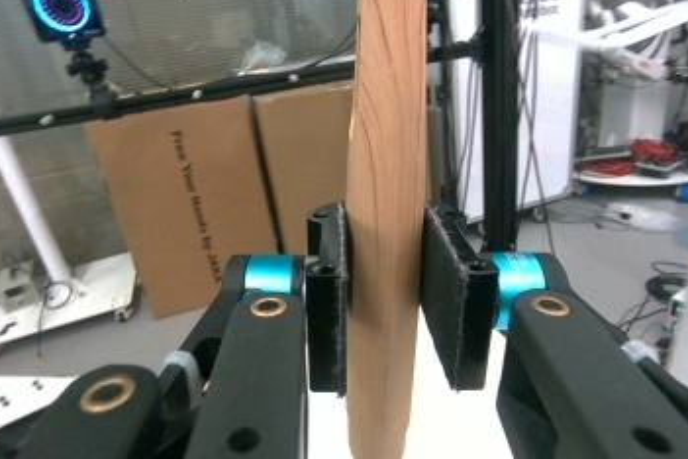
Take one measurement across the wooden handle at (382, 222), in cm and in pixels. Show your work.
Physical size ≈ 1.7 cm
Endpoints: (349, 221), (420, 224)
Size in the image = √((420 - 349)² + (224 - 221)²) = 71 px
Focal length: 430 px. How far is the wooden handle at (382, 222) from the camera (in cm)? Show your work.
Distance from the camera = focal length · physical size / size in the image = 430 · 1.7 / 71 = 10.3 cm
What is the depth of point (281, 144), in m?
1.759
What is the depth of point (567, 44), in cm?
207.1
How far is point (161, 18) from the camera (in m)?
2.193
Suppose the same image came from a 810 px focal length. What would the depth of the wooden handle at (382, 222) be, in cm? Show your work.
Distance from the camera = focal length · physical size / size in the image = 810 · 1.7 / 71 = 19.4 cm
